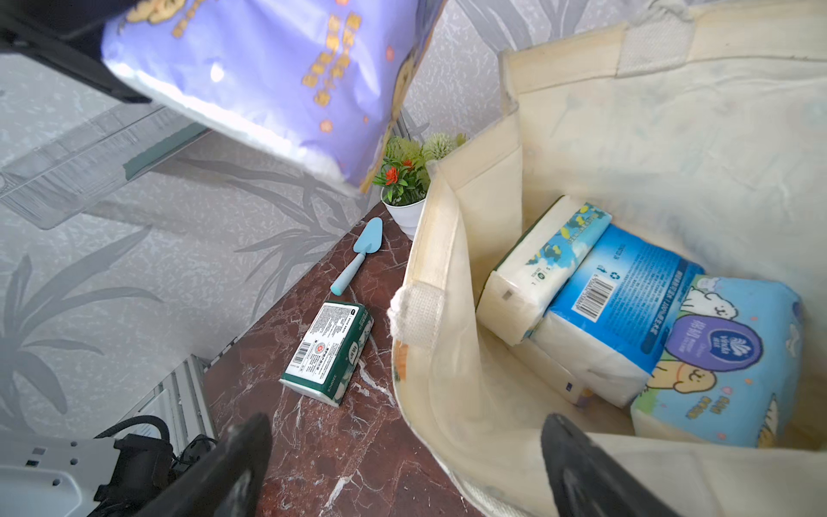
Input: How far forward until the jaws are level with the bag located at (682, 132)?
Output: 0.183 m.
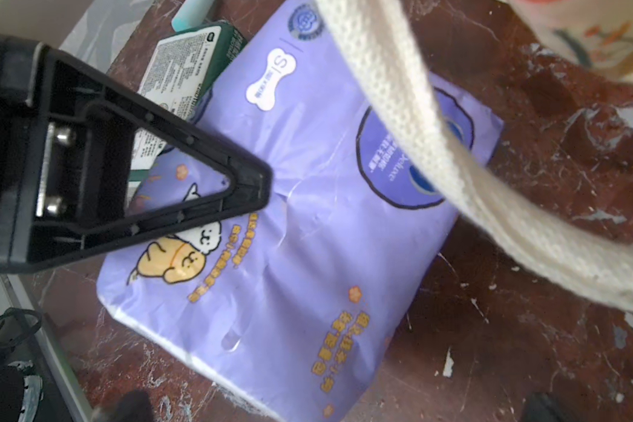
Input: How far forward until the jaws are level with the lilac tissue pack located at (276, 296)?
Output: 0.052 m.
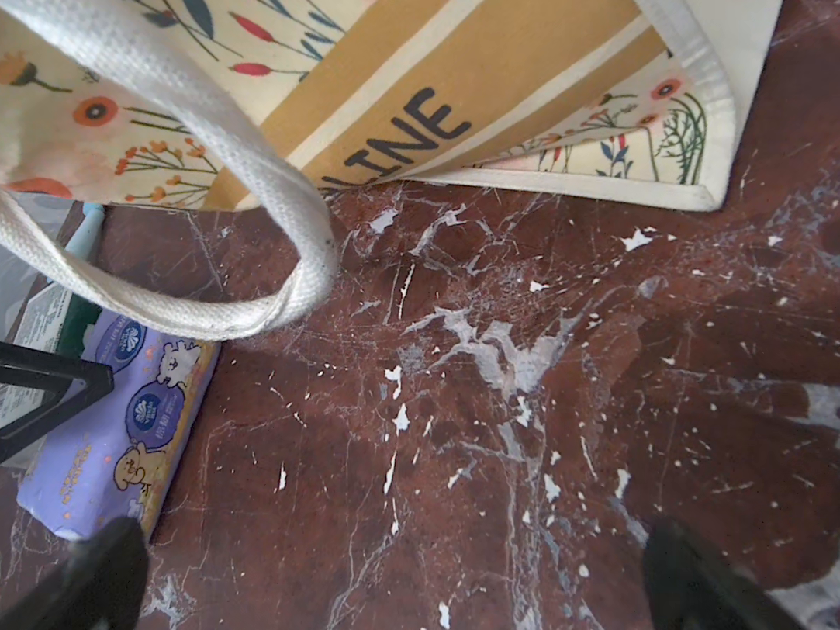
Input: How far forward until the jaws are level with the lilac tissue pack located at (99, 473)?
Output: 0.159 m.
